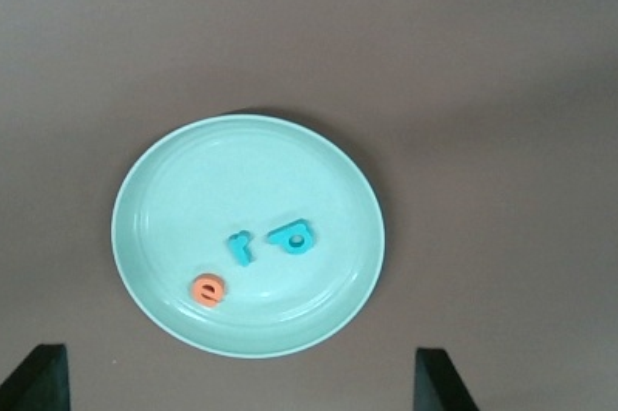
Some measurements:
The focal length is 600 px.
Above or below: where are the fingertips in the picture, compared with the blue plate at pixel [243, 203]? below
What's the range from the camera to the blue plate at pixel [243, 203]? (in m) 0.445 metres
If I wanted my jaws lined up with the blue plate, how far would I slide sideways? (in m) 0.019 metres left
